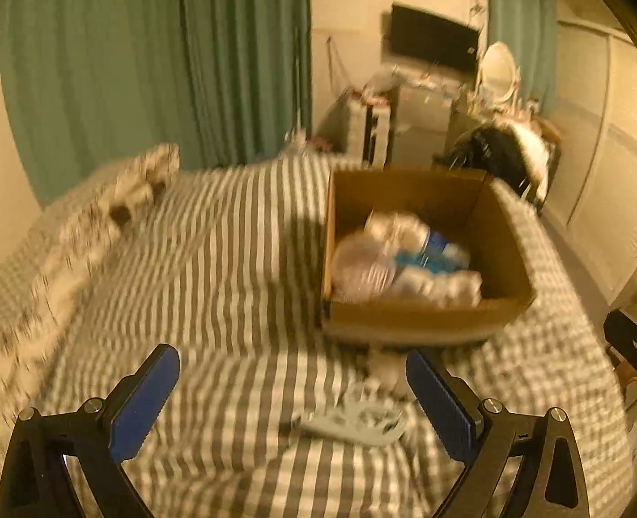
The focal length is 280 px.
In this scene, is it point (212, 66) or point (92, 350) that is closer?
point (92, 350)

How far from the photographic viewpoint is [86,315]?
32.1 cm

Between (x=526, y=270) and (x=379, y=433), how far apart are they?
21.7cm

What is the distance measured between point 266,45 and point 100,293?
2.011m

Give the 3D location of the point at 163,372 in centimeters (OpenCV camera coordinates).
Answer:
(-5.4, 4.0, 8.1)

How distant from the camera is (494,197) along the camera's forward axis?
295mm

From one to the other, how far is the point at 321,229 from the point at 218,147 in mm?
2050

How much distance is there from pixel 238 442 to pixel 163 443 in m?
0.097

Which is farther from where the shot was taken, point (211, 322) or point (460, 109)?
point (460, 109)

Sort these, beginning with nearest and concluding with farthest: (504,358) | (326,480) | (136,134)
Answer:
(326,480)
(504,358)
(136,134)

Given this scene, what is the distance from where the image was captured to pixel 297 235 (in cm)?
35.9

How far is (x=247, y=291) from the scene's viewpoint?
318mm

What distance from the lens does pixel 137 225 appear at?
1.425 feet

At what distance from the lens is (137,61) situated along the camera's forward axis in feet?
3.004

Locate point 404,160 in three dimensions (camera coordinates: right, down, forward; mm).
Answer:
(598, -671, 1752)

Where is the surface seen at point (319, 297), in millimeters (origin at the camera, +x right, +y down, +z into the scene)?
(1, 44, 310)

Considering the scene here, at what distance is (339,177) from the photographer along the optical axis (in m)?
0.332

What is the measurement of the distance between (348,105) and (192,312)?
159.5 centimetres

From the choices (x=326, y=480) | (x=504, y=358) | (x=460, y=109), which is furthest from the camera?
(x=460, y=109)

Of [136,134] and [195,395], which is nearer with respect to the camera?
[195,395]

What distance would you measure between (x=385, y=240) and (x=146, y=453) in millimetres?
368

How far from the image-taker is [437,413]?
0.248ft

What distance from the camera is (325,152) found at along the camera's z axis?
1.802 m
